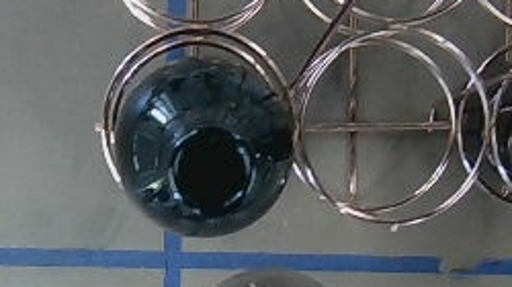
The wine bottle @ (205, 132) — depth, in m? 0.28
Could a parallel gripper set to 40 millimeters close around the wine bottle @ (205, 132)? No
